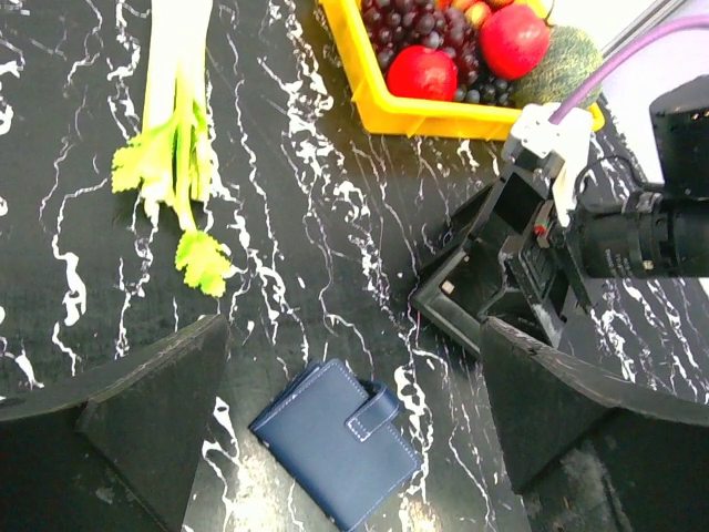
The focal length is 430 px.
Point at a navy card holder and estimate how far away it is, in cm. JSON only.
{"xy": [328, 429], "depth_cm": 31.1}
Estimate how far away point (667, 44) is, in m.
0.735
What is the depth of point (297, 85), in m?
0.464
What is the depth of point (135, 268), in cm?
32.3
